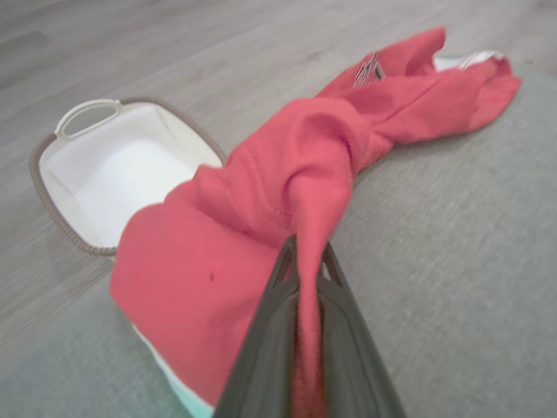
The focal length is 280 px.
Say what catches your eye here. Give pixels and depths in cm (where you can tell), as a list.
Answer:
- wood floor [22,58]
- grey cushion [516,261]: 12.4 cm
- basket [126,134]
- printed label [366,71]: 19.2 cm
- garment [260,203]: 12.9 cm

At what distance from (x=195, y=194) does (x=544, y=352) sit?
0.562 feet

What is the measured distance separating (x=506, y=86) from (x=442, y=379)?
0.214 meters

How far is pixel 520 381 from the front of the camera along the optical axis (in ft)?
0.313

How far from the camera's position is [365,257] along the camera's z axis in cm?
13.3

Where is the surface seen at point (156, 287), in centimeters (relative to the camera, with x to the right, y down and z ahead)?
(-5.1, 3.4, 12.4)

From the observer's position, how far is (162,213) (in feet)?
0.489

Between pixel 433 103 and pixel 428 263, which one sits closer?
pixel 428 263

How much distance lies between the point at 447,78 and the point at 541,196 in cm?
8.9

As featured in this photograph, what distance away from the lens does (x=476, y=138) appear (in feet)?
0.583

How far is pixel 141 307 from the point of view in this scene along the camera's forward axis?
12.2 centimetres

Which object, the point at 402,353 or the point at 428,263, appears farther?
the point at 428,263

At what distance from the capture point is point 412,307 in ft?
0.382

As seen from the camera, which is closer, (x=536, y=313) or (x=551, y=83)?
(x=536, y=313)

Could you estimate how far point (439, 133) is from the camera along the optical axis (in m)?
0.167

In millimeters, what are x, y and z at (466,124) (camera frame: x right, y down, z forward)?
(119, -54, 169)

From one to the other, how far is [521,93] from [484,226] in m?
0.152

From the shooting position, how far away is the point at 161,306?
0.119 metres
